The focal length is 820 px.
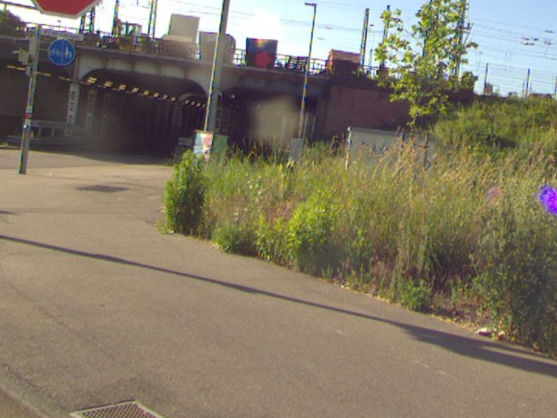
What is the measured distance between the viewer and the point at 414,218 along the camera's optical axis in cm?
814

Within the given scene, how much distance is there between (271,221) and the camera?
9459mm

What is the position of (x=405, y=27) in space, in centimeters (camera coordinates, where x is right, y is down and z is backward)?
(296, -406, -1871)

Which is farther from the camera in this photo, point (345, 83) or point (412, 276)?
point (345, 83)

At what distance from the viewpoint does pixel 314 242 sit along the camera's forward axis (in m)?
8.40

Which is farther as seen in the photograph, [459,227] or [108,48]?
[108,48]

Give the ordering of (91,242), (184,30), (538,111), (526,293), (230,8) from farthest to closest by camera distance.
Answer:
(184,30)
(538,111)
(230,8)
(91,242)
(526,293)

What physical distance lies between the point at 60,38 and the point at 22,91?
39354mm

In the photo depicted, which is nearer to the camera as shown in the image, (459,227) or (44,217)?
(459,227)

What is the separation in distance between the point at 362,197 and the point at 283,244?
3.56ft

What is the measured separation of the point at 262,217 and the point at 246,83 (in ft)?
127

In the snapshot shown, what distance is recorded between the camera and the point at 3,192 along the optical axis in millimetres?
14176

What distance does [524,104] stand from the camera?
4430 cm

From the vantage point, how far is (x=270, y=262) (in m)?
8.79

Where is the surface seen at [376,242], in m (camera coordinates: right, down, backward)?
(1.02, 0.34, -8.48)

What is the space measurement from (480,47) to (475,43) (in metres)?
0.17

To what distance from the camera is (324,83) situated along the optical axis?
154 ft

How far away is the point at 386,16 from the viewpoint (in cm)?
1846

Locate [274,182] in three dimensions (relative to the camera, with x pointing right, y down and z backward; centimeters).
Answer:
(-3, -36, -1167)

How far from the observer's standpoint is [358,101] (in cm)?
4654

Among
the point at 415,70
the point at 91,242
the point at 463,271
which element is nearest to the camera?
the point at 463,271

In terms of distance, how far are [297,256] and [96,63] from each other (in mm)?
42010

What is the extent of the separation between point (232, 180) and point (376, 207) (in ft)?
11.2
